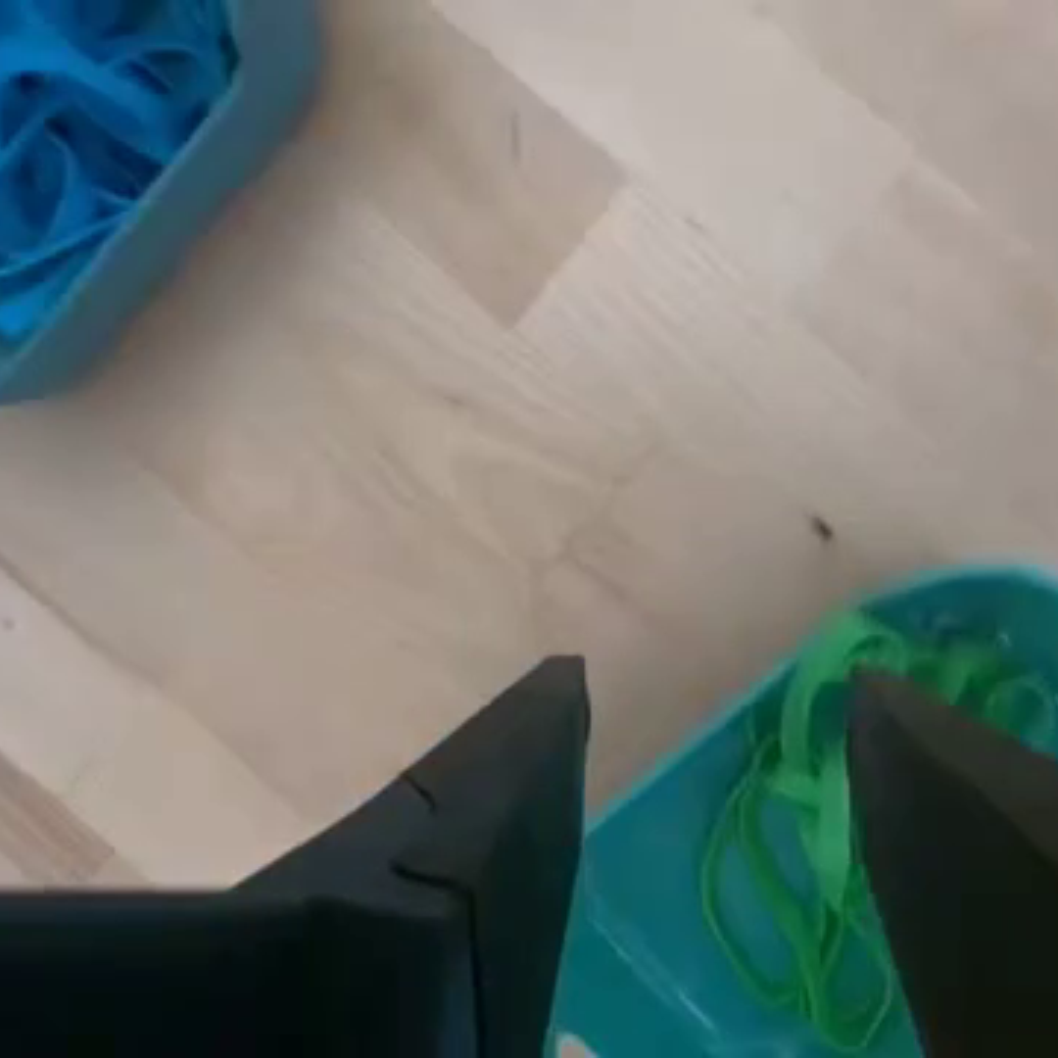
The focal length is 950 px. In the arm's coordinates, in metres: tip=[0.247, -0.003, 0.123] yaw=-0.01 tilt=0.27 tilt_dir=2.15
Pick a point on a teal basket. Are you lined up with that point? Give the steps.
Teal basket: at (653, 1000)
Going straight down, the gripper lands at: (756, 538)
Offset right in the image ≈ -0.023 m
Offset up in the image ≈ -0.121 m
Image right, in the arm's axes = (cos(yaw), sin(yaw)) = (cos(-0.01), sin(-0.01)) = (1.000, -0.010)
Image up, in the arm's axes = (-sin(yaw), cos(yaw)) = (0.010, 1.000)
Move = offset right × image right + offset up × image up = -0.023 × (1.000, -0.010) + (-0.121) × (0.010, 1.000) = (-0.024, -0.121) m
New position = tip + move = (0.247, -0.003) + (-0.024, -0.121) = (0.223, -0.124) m
Distance to move = √((-0.024)² + (-0.121)²) = 0.123 m
Lined up (within 0.02 m)? 0.123 ≥ 0.02, so no
